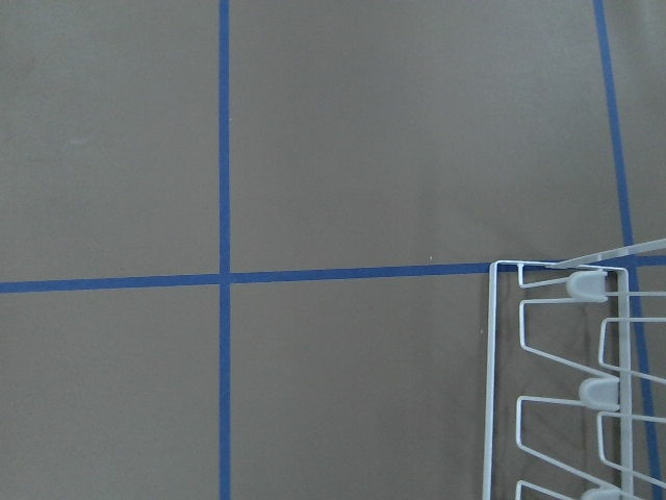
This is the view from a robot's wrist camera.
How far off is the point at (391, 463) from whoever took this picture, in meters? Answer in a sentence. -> It's roughly 0.45m from the lens.
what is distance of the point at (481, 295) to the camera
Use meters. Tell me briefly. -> Estimated at 0.47m.
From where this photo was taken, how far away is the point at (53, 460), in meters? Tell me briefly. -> About 0.44m from the camera.
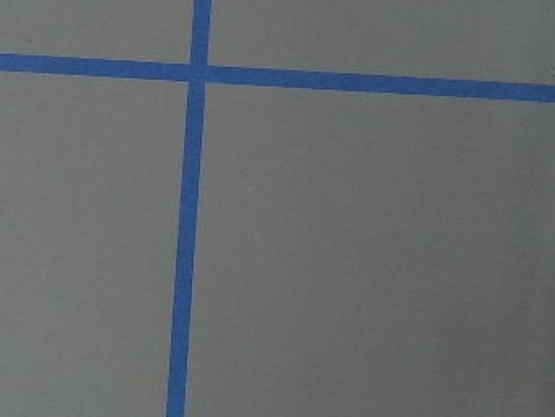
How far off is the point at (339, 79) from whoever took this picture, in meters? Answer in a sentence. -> It's roughly 0.43m from the lens.
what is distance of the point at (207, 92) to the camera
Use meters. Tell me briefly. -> Estimated at 0.43m.
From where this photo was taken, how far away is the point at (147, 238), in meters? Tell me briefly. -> About 0.42m from the camera.
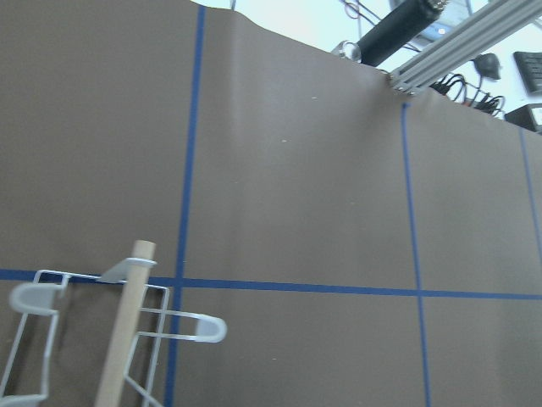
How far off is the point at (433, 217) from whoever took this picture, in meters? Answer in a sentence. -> It's roughly 0.71m from the lens.
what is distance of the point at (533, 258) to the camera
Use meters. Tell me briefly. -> Estimated at 0.83m.
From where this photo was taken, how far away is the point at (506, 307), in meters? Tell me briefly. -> About 0.75m from the camera.
